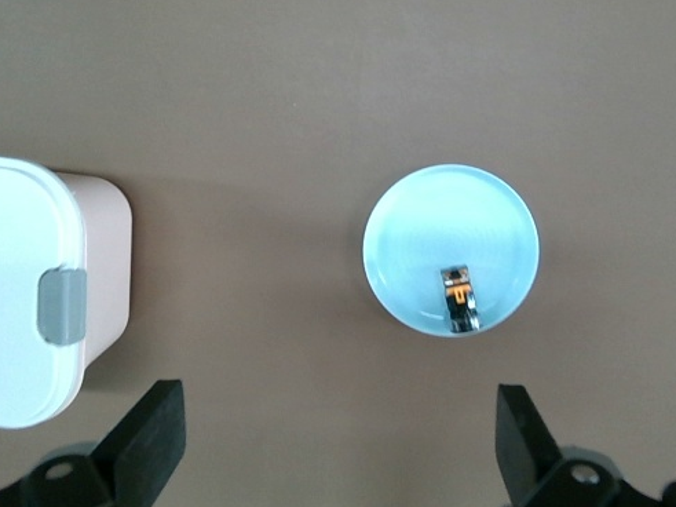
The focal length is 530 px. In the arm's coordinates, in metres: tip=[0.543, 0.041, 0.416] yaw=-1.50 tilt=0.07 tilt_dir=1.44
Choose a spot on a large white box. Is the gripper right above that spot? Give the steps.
Large white box: at (33, 239)
Where the gripper would land: (395, 220)
Error right in the image ~ -0.295 m
Error up in the image ~ 0.005 m (as if seen from straight overhead; perspective puts the point's pixel below the landing spot)
Image right, in the arm's axes = (cos(yaw), sin(yaw)) = (cos(-1.50), sin(-1.50)) = (0.071, -0.997)
Image up, in the arm's axes = (-sin(yaw), cos(yaw)) = (0.997, 0.071)
Move = error right * image right + error up * image up = -0.295 * (0.071, -0.997) + 0.005 * (0.997, 0.071) = (-0.016, 0.294) m
Target = tip + move = (0.543, 0.041) + (-0.016, 0.294) = (0.527, 0.335) m
Length of the move = sqrt((-0.016)**2 + 0.294**2) = 0.294 m
Lined up (within 0.02 m)? 0.294 >= 0.02, so no
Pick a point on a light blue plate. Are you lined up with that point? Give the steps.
Light blue plate: at (449, 215)
Where the gripper would land: (395, 220)
Error right in the image ~ 0.057 m
Error up in the image ~ 0.004 m
Image right, in the arm's axes = (cos(yaw), sin(yaw)) = (cos(-1.50), sin(-1.50)) = (0.071, -0.997)
Image up, in the arm's axes = (-sin(yaw), cos(yaw)) = (0.997, 0.071)
Move = error right * image right + error up * image up = 0.057 * (0.071, -0.997) + 0.004 * (0.997, 0.071) = (0.008, -0.057) m
Target = tip + move = (0.543, 0.041) + (0.008, -0.057) = (0.551, -0.016) m
Length of the move = sqrt(0.008**2 + (-0.057)**2) = 0.058 m
Lined up (within 0.02 m)? 0.058 >= 0.02, so no
